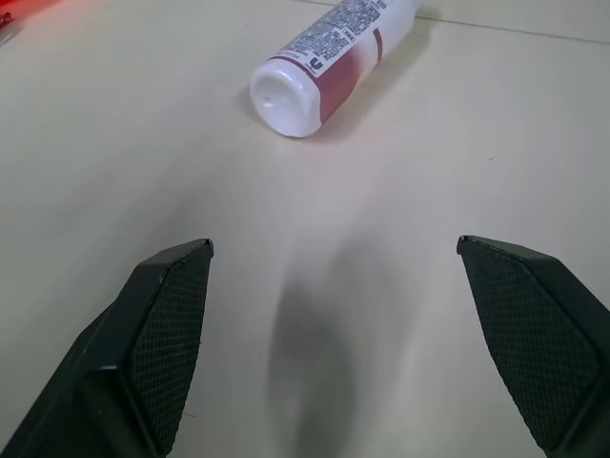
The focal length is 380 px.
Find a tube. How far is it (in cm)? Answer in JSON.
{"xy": [329, 62], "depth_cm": 17.4}
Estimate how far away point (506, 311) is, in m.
0.080
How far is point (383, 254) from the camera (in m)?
0.150
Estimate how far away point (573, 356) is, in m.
0.061
